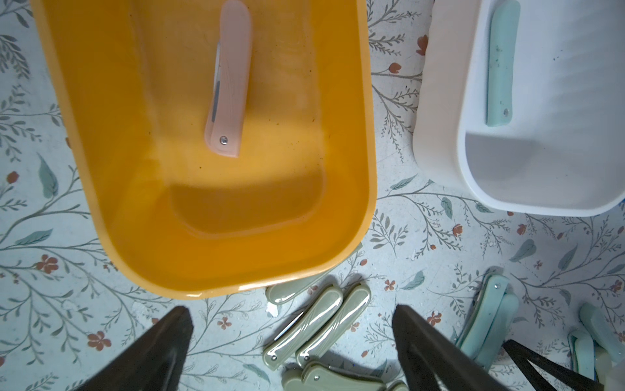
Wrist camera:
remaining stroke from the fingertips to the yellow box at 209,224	0.094 m
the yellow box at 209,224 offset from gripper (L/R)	left by 0.075 m
